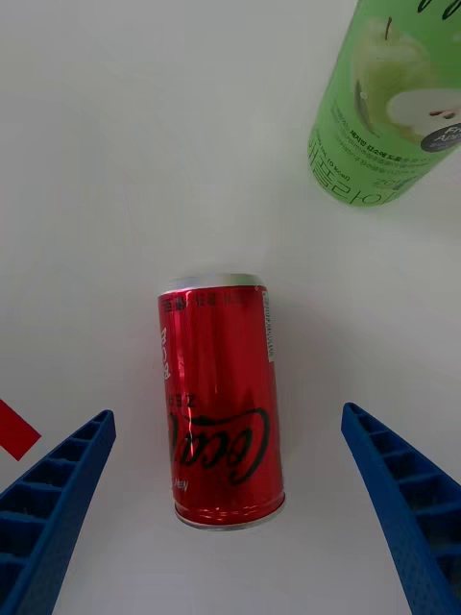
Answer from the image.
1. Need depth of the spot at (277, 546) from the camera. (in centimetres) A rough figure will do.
About 20 centimetres.
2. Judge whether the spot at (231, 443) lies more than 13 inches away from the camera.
no
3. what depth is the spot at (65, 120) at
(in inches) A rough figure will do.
Approximately 9 inches.
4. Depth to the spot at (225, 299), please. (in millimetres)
Around 158 millimetres.
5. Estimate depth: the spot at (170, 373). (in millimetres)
Roughly 164 millimetres from the viewpoint.
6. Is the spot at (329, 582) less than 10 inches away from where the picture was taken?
yes
